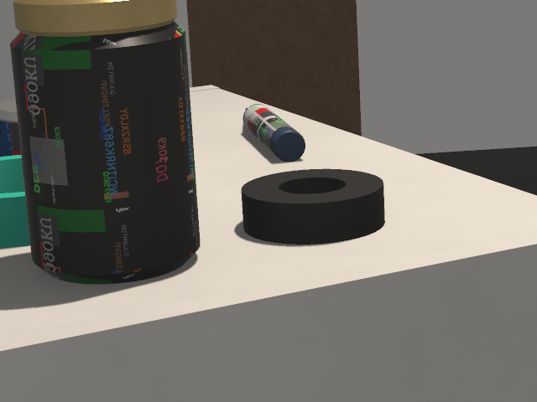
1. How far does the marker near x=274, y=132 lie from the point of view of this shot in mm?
799 millimeters
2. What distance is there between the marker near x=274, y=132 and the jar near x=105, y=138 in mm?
239 millimeters
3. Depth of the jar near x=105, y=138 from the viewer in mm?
570 millimeters
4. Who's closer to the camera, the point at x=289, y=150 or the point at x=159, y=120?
the point at x=159, y=120
